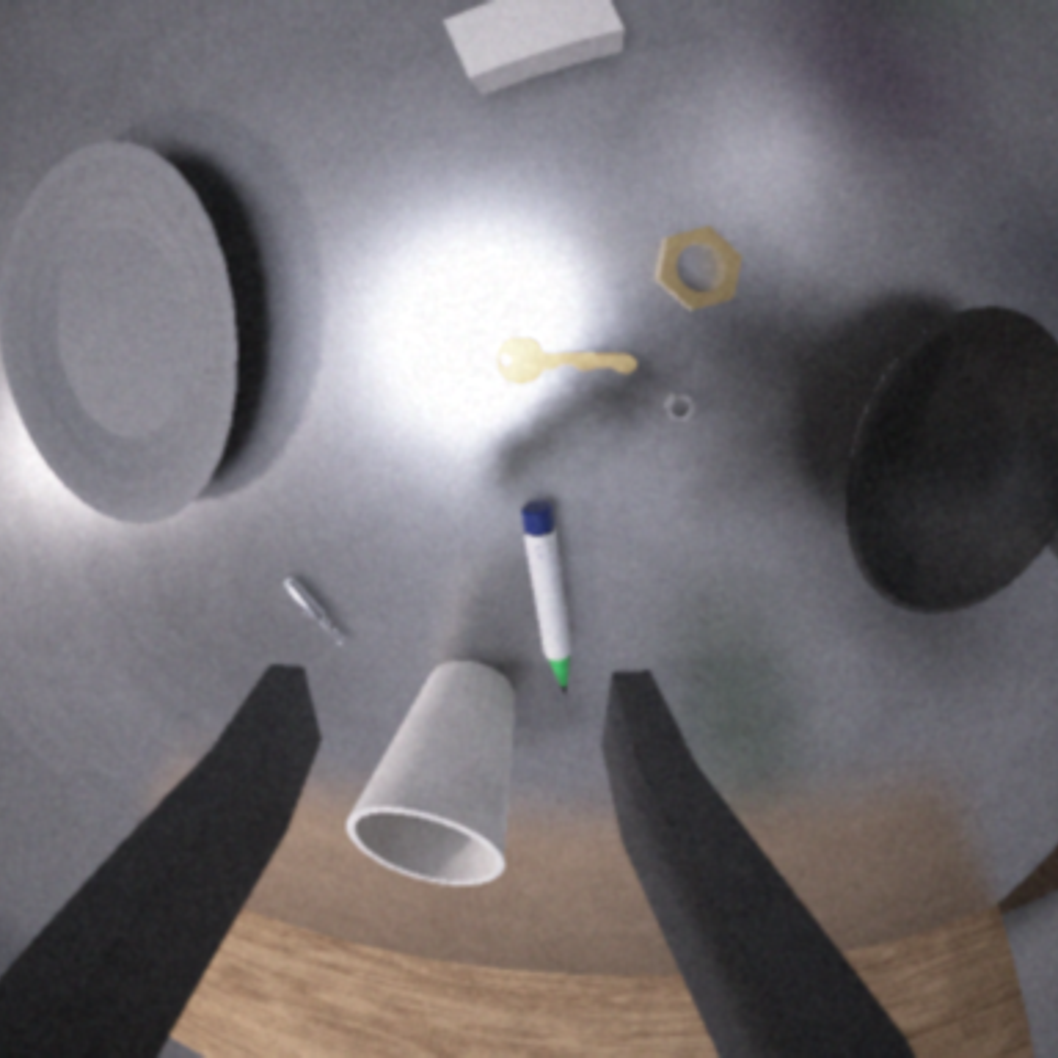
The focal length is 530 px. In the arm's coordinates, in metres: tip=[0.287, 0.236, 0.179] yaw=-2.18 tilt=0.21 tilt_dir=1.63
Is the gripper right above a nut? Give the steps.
Nut: pixel (684, 414)
Where the gripper would land: (525, 495)
Error right in the picture ≈ 0.058 m
Error up in the picture ≈ 0.039 m
Picture right, in the arm's axes = (cos(yaw), sin(yaw)) = (cos(-2.18), sin(-2.18)) = (-0.572, -0.820)
Picture up, in the arm's axes = (-sin(yaw), cos(yaw)) = (0.820, -0.572)
Move = error right * picture right + error up * picture up = 0.058 * (-0.572, -0.820) + 0.039 * (0.820, -0.572) = (-0.001, -0.070) m
Goal = tip + move = (0.287, 0.236) + (-0.001, -0.070) = (0.286, 0.166) m
Distance to move = sqrt((-0.001)^2 + (-0.070)^2) = 0.070 m
Lined up (within 0.02 m)? 0.070 >= 0.02, so no
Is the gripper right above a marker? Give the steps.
Marker: pixel (549, 585)
Where the gripper would land: (525, 495)
Error right in the picture ≈ 0.013 m
Error up in the picture ≈ -0.034 m
Picture right, in the arm's axes = (cos(yaw), sin(yaw)) = (cos(-2.18), sin(-2.18)) = (-0.572, -0.820)
Picture up, in the arm's axes = (-sin(yaw), cos(yaw)) = (0.820, -0.572)
Move = error right * picture right + error up * picture up = 0.013 * (-0.572, -0.820) + (-0.034) * (0.820, -0.572) = (-0.035, 0.009) m
Goal = tip + move = (0.287, 0.236) + (-0.035, 0.009) = (0.252, 0.245) m
Distance to move = sqrt((-0.035)^2 + 0.009^2) = 0.036 m
Lined up (within 0.02 m)? 0.036 >= 0.02, so no
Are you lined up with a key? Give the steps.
Key: pixel (541, 359)
Where the gripper would land: (525, 495)
Error right in the picture ≈ 0.005 m
Error up in the picture ≈ 0.056 m
Picture right, in the arm's axes = (cos(yaw), sin(yaw)) = (cos(-2.18), sin(-2.18)) = (-0.572, -0.820)
Picture up, in the arm's axes = (-sin(yaw), cos(yaw)) = (0.820, -0.572)
Move = error right * picture right + error up * picture up = 0.005 * (-0.572, -0.820) + 0.056 * (0.820, -0.572) = (0.043, -0.036) m
Goal = tip + move = (0.287, 0.236) + (0.043, -0.036) = (0.330, 0.200) m
Distance to move = sqrt(0.043^2 + (-0.036)^2) = 0.056 m
Lined up (within 0.02 m)? 0.056 >= 0.02, so no
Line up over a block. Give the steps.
Block: pixel (533, 37)
Where the gripper would land: (525, 495)
Error right in the picture ≈ 0.001 m
Error up in the picture ≈ 0.169 m
Picture right, in the arm's axes = (cos(yaw), sin(yaw)) = (cos(-2.18), sin(-2.18)) = (-0.572, -0.820)
Picture up, in the arm's axes = (-sin(yaw), cos(yaw)) = (0.820, -0.572)
Move = error right * picture right + error up * picture up = 0.001 * (-0.572, -0.820) + 0.169 * (0.820, -0.572) = (0.138, -0.097) m
Goal = tip + move = (0.287, 0.236) + (0.138, -0.097) = (0.425, 0.139) m
Distance to move = sqrt(0.138^2 + (-0.097)^2) = 0.169 m
Lined up before moving (within 0.02 m)? 0.169 >= 0.02, so no
